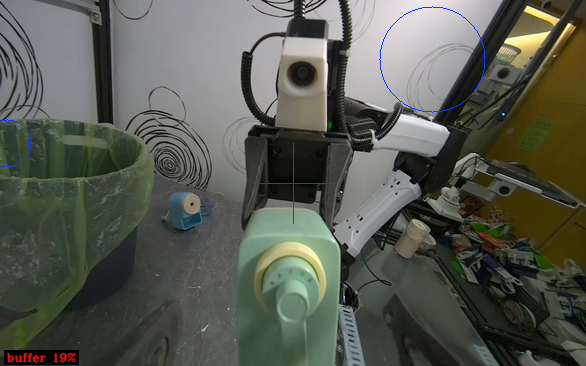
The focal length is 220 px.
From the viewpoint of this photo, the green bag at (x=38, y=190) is 23 cm away.
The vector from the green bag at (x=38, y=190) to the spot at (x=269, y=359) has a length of 31 cm.
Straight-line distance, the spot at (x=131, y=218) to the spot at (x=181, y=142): 47 cm.
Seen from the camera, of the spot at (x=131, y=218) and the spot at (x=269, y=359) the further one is the spot at (x=131, y=218).
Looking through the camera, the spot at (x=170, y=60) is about 64 cm away.
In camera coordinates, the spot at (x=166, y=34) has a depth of 62 cm.
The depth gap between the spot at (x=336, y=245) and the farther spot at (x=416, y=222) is 67 cm.
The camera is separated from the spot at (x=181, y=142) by 74 cm.
